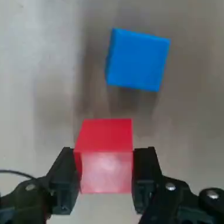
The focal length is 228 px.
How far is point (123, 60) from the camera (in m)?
0.142
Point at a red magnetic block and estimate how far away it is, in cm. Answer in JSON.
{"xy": [105, 153], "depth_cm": 12.1}
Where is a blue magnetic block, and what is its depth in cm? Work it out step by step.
Location: (136, 59)
Edges: (131, 88), (141, 33)
Apparent span = √((141 - 131)² + (88 - 33)²) = 56 px
Physical span ≈ 3.6 cm
Distance from the camera = focal length · physical span / apparent span = 228 · 3.6 / 56 = 14.7 cm
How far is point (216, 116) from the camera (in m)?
0.200
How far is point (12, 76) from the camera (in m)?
0.170
